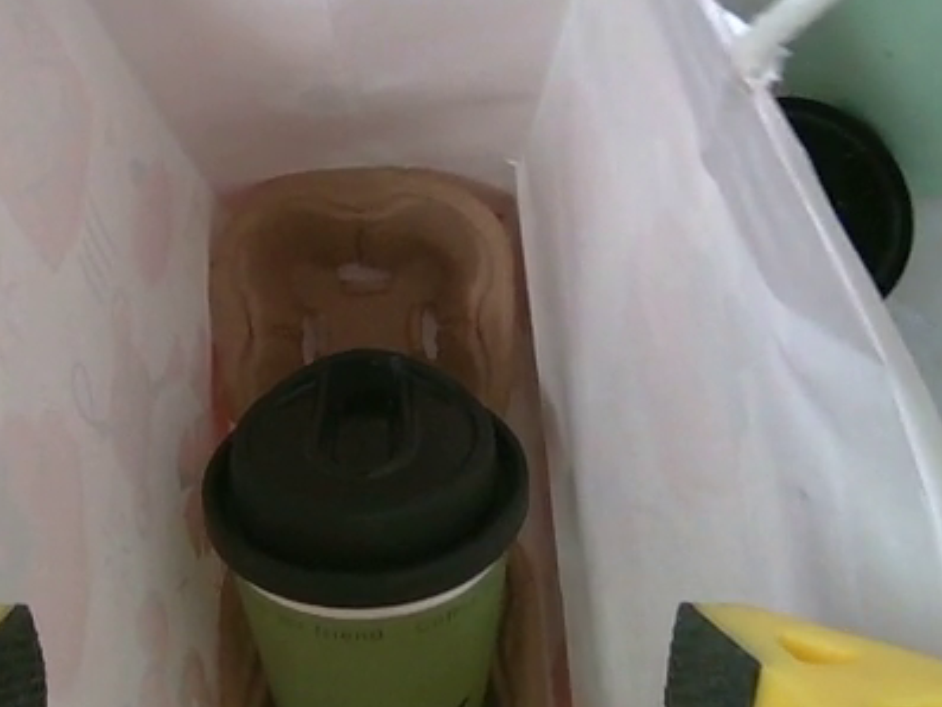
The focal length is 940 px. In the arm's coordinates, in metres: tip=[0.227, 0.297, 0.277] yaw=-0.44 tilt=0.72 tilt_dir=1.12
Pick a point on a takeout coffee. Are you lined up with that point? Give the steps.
Takeout coffee: at (364, 610)
Where the gripper would land if it went straight down: (348, 600)
Gap right in the image ≈ 0.004 m
Gap up in the image ≈ -0.002 m
Image right, in the arm's axes = (cos(yaw), sin(yaw)) = (cos(-0.44), sin(-0.44)) = (0.905, -0.426)
Image up, in the arm's axes = (-sin(yaw), cos(yaw)) = (0.426, 0.905)
Move = gap right × image right + gap up × image up = 0.004 × (0.905, -0.426) + (-0.002) × (0.426, 0.905) = (0.003, -0.004) m
Goal = tip + move = (0.227, 0.297) + (0.003, -0.004) = (0.230, 0.293) m
Length of the move = √(0.003² + (-0.004)²) = 0.005 m
Lined up (within 0.02 m)? 0.005 < 0.02, so yes
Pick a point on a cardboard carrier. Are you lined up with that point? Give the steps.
Cardboard carrier: at (364, 255)
Where the gripper would land if it went straight down: (348, 600)
Gap right in the image ≈ 0.007 m
Gap up in the image ≈ 0.112 m
Image right, in the arm's axes = (cos(yaw), sin(yaw)) = (cos(-0.44), sin(-0.44)) = (0.905, -0.426)
Image up, in the arm's axes = (-sin(yaw), cos(yaw)) = (0.426, 0.905)
Move = gap right × image right + gap up × image up = 0.007 × (0.905, -0.426) + 0.112 × (0.426, 0.905) = (0.054, 0.098) m
Goal = tip + move = (0.227, 0.297) + (0.054, 0.098) = (0.281, 0.395) m
Length of the move = √(0.054² + 0.098²) = 0.112 m
Lined up (within 0.02 m)? 0.112 ≥ 0.02, so no
